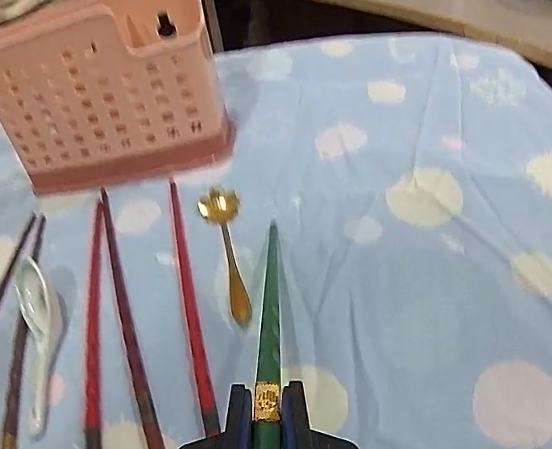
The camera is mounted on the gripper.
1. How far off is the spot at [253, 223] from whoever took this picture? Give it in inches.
~13.3 in
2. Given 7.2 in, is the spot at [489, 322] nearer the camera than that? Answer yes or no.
No
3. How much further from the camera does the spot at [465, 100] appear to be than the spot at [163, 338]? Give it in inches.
~4.9 in
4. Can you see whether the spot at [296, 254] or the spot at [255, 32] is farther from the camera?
The spot at [255, 32]
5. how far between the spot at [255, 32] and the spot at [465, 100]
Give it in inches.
~26.4 in
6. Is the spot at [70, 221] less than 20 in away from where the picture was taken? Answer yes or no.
Yes
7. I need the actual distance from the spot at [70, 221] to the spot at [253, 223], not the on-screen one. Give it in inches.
~6.0 in
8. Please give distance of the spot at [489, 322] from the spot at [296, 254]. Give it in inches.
~4.8 in
